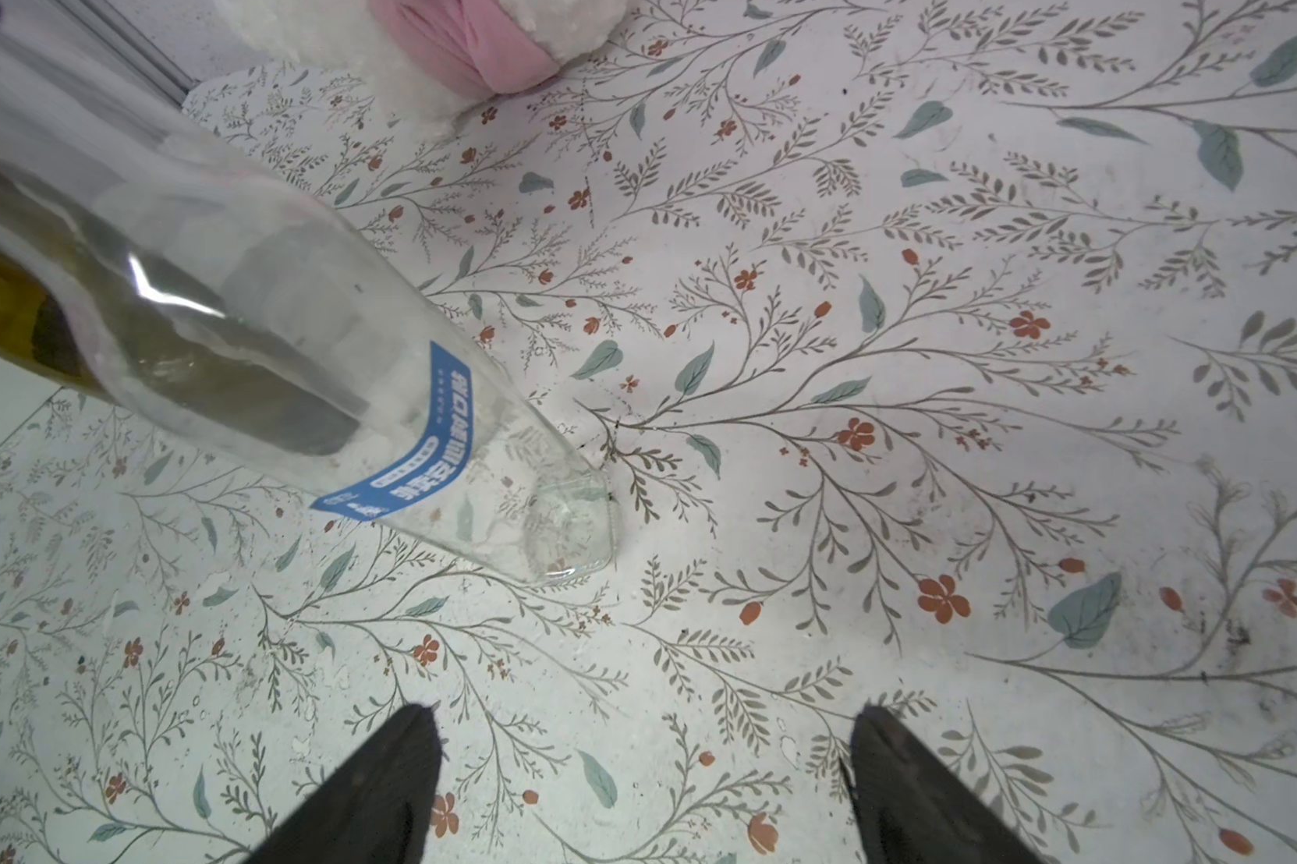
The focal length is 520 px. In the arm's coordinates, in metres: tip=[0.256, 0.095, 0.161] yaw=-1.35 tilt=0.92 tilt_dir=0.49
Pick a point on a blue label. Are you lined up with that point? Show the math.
Blue label: pixel (428, 468)
Going straight down, the gripper lands at: (764, 707)
Gap right in the image ≈ -0.080 m
Gap up in the image ≈ 0.065 m
Image right, in the arm's axes = (cos(yaw), sin(yaw)) = (cos(-1.35), sin(-1.35)) = (0.219, -0.976)
Image up, in the arm's axes = (-sin(yaw), cos(yaw)) = (0.976, 0.219)
Move = gap right · image right + gap up · image up = -0.080 · (0.219, -0.976) + 0.065 · (0.976, 0.219) = (0.046, 0.092) m
Goal = tip + move = (0.256, 0.095) + (0.046, 0.092) = (0.302, 0.187) m
Distance to move = √(0.046² + 0.092²) = 0.103 m
Lined up (within 0.02 m)? 0.103 ≥ 0.02, so no
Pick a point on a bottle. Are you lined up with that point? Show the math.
Bottle: pixel (252, 328)
Going straight down, the gripper lands at: (764, 707)
Gap right in the image ≈ -0.082 m
Gap up in the image ≈ 0.077 m
Image right, in the arm's axes = (cos(yaw), sin(yaw)) = (cos(-1.35), sin(-1.35)) = (0.219, -0.976)
Image up, in the arm's axes = (-sin(yaw), cos(yaw)) = (0.976, 0.219)
Move = gap right · image right + gap up · image up = -0.082 · (0.219, -0.976) + 0.077 · (0.976, 0.219) = (0.057, 0.097) m
Goal = tip + move = (0.256, 0.095) + (0.057, 0.097) = (0.313, 0.192) m
Distance to move = √(0.057² + 0.097²) = 0.113 m
Lined up (within 0.02 m)? 0.113 ≥ 0.02, so no
